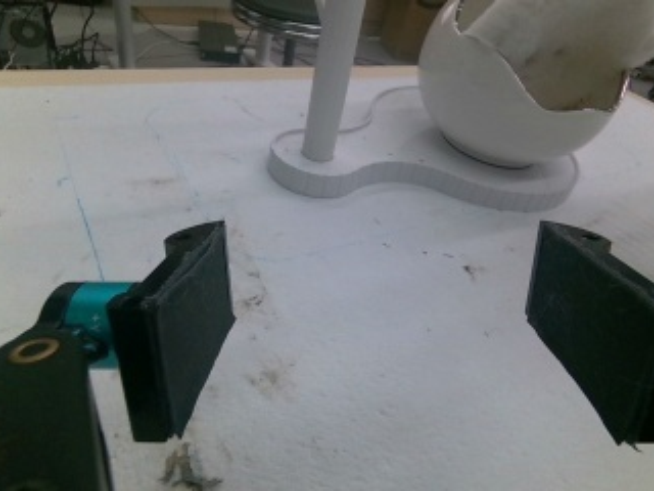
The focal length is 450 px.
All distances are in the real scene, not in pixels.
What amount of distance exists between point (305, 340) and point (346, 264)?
0.053 meters

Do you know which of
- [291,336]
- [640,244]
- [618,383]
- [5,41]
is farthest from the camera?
[5,41]

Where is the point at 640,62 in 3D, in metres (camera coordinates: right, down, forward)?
(0.192, -0.112, 0.263)

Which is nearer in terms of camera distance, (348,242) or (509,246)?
(348,242)

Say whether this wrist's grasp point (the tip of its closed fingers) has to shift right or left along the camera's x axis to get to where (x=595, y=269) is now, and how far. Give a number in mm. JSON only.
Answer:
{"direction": "right", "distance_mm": 38}

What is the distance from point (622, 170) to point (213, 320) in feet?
1.367

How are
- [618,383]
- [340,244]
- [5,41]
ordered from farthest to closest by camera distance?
[5,41]
[340,244]
[618,383]

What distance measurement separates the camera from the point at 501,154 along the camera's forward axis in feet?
0.956

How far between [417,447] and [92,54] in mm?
2031

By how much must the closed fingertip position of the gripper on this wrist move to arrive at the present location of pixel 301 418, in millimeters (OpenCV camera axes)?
(-23, 55, 48)

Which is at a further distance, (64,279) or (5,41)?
(5,41)

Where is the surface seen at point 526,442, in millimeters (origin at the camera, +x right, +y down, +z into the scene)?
(78, 77, 169)

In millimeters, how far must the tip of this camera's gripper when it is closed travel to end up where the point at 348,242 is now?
129

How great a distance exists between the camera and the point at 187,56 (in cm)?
207.2

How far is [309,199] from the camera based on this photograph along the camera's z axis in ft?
0.867

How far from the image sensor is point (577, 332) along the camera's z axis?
8.9 centimetres

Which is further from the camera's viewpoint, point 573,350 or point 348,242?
point 348,242

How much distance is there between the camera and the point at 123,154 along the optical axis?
0.868ft

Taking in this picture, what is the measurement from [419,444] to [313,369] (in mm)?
49

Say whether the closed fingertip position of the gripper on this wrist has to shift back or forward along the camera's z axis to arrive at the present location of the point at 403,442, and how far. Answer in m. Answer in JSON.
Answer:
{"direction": "forward", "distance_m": 0.047}

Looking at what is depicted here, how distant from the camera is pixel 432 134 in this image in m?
0.333

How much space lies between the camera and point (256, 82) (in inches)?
14.83

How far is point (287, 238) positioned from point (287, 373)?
3.18 inches

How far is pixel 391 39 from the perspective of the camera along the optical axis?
270.0 cm

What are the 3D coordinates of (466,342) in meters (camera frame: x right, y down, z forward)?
(0.065, 0.045, 0.202)

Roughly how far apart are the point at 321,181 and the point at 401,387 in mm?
131

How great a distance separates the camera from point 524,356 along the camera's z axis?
0.662 ft
